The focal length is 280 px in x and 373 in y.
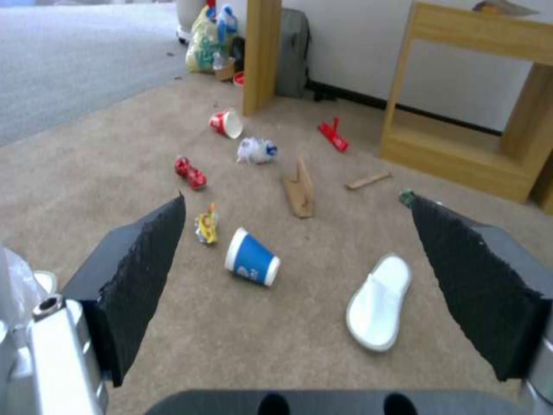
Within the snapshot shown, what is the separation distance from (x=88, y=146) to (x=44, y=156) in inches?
5.27

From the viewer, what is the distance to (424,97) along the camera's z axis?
1662 mm

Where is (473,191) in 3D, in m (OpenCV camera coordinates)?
(0.808, -0.048, 1.135)

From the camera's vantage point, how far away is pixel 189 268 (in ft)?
2.25

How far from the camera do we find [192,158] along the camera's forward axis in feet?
3.50

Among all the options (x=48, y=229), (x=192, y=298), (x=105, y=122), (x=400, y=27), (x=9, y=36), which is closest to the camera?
(x=192, y=298)

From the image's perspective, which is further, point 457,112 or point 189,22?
point 189,22

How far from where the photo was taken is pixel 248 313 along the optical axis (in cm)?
61.7

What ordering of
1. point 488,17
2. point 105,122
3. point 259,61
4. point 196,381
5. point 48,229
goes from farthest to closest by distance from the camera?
1. point 259,61
2. point 105,122
3. point 488,17
4. point 48,229
5. point 196,381

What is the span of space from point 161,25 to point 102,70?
5.005ft

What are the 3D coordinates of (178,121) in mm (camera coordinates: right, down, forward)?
(-465, -301, 1286)

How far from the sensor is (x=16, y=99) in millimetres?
1245

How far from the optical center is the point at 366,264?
76.8 centimetres

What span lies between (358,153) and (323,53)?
0.78m

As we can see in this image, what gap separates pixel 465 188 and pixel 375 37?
896 millimetres

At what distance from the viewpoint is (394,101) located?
3.803 ft

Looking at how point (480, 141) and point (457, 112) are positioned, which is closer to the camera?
point (480, 141)

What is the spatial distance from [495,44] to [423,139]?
351mm

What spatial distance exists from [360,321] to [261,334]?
218mm

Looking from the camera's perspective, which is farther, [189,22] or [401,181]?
[189,22]

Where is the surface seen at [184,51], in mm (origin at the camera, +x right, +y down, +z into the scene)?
(-778, -963, 2265)

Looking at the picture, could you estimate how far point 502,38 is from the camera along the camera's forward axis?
97.1 cm

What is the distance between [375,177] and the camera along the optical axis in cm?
109.6
